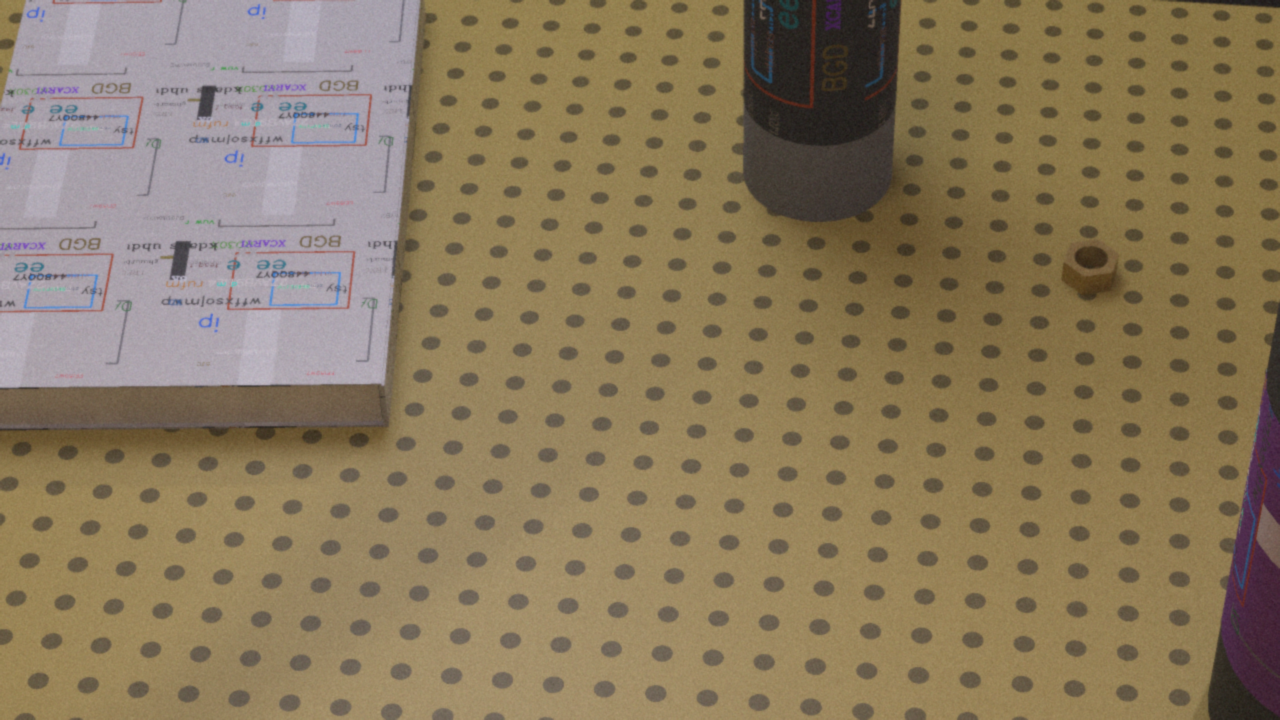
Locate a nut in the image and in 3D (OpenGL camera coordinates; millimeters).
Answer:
[1091, 257], at (175, 40, -1162)

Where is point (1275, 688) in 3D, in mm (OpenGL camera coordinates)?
(202, -104, -952)

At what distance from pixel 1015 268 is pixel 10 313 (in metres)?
0.39

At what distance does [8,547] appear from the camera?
3.522ft

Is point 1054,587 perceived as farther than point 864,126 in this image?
No

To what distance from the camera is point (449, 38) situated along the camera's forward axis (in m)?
1.27

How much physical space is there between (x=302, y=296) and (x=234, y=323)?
0.03 m

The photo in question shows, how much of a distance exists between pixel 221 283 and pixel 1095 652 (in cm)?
35.6

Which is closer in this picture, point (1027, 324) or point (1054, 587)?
point (1054, 587)

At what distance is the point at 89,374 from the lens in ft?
3.62

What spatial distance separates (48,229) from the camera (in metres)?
1.16

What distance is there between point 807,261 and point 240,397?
9.00 inches

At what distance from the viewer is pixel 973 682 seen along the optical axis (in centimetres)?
102.1

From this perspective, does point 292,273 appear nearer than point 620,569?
No

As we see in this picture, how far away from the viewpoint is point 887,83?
115.2 centimetres

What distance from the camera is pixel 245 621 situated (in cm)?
104.7

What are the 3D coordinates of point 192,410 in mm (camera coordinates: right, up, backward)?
(-166, -19, -1109)

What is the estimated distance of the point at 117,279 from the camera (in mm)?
1137
